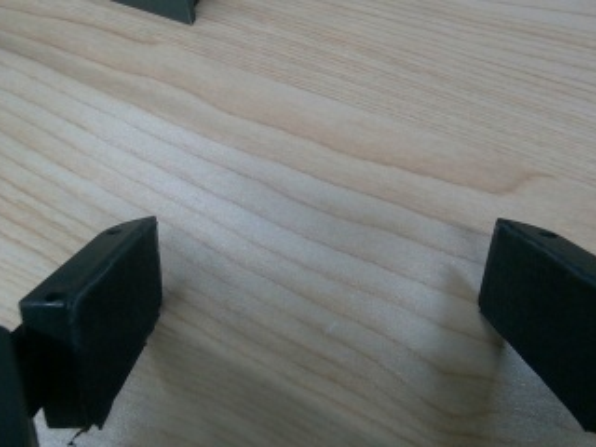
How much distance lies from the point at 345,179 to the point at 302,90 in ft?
0.124

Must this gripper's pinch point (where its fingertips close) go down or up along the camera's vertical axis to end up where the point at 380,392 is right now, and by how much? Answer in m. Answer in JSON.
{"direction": "down", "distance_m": 0.032}

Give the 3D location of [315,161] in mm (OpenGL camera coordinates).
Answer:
(5, 19, -123)

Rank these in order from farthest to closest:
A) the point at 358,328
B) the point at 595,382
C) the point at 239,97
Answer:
the point at 239,97 → the point at 358,328 → the point at 595,382

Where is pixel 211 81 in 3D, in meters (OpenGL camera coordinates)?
(-0.030, 0.049, -0.137)

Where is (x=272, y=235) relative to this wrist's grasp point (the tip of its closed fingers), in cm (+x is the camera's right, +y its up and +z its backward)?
(-1.1, 0.3, 0.2)

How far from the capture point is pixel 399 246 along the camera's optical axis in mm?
111

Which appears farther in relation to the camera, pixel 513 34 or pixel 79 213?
pixel 513 34

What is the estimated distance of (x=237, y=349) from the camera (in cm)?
9.6

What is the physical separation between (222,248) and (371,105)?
0.069 metres

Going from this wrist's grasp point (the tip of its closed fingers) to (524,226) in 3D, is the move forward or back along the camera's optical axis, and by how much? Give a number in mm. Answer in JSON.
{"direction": "back", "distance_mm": 29}

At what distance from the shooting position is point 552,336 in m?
0.073

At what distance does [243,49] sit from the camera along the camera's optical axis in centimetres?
14.4

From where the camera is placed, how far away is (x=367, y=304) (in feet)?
0.337

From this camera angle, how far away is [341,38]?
0.148 meters

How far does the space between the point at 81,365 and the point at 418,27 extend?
0.154m

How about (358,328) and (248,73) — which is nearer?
(358,328)

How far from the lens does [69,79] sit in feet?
0.444

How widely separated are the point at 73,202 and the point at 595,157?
0.157 m

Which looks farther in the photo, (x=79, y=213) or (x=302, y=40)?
(x=302, y=40)

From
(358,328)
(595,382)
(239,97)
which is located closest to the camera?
(595,382)

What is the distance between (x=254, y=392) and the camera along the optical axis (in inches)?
3.63

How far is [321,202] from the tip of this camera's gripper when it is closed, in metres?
0.013

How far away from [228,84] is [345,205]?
0.059m

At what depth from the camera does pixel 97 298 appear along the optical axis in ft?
0.212

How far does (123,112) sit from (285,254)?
0.238 ft

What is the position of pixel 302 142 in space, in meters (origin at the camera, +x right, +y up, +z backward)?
(0.001, 0.025, -0.126)
